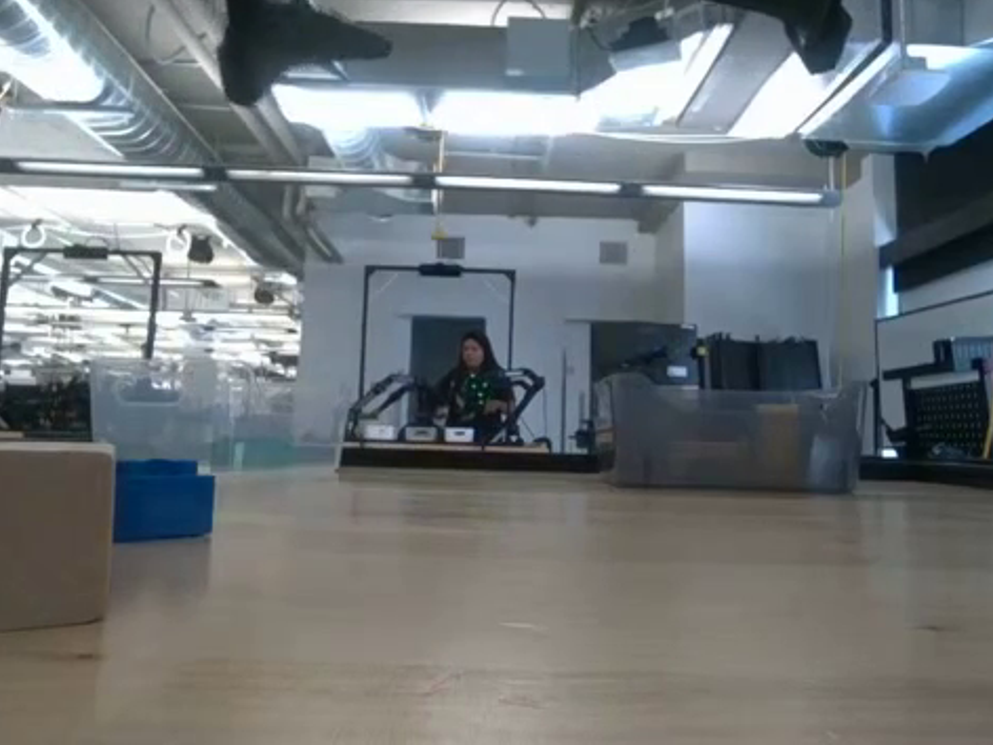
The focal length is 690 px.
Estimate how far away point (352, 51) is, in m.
0.381
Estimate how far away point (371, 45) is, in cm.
37.8
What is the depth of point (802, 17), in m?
0.415
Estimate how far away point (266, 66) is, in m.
0.386
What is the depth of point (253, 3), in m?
0.384
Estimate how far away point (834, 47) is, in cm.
43.4
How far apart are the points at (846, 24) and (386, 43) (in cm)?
28.1
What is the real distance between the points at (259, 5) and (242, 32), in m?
0.020
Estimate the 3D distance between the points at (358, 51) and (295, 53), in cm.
3.5
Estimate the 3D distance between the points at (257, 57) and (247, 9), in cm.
3.2
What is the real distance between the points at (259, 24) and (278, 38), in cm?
2.4
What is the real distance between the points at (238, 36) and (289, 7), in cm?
3.4
